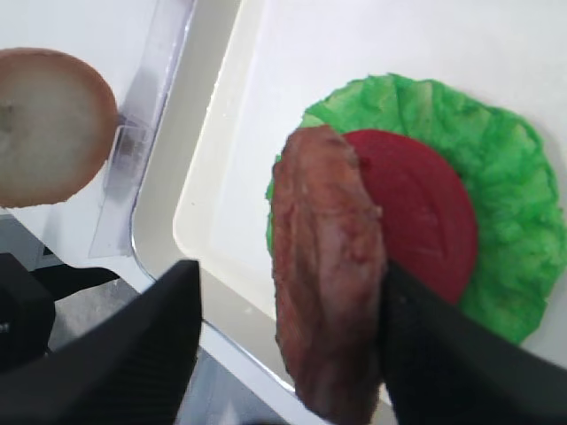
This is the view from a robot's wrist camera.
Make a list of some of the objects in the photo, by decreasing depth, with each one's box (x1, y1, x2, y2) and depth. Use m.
white plastic tray: [0, 0, 195, 277]; 0.294 m
round brown toy food: [0, 48, 118, 207]; 0.253 m
white plastic tray: [174, 0, 567, 367]; 0.226 m
red toy tomato slice: [345, 130, 478, 305]; 0.156 m
green toy lettuce: [301, 74, 567, 344]; 0.154 m

